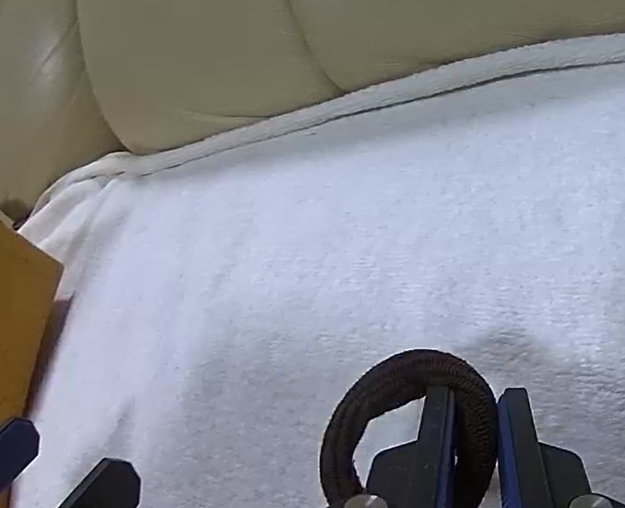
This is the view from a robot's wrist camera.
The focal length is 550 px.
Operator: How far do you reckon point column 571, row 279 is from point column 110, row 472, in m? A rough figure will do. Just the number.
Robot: 0.15
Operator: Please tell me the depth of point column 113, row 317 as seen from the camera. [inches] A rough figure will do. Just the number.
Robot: 11
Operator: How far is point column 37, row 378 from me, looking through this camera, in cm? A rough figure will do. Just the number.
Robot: 29
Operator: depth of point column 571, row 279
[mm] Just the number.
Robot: 149
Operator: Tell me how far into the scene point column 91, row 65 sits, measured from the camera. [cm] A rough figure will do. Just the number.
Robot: 41
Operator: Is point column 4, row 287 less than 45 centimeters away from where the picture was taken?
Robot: Yes.
